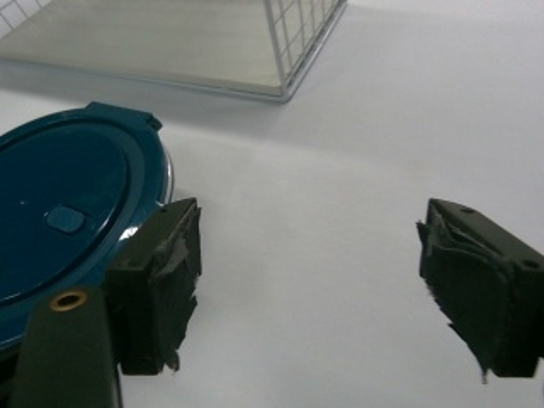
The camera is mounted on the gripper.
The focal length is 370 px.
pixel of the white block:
not in the image
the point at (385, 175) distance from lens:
9.6in
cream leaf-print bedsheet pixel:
can't see any cream leaf-print bedsheet
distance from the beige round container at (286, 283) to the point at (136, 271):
no beige round container in view
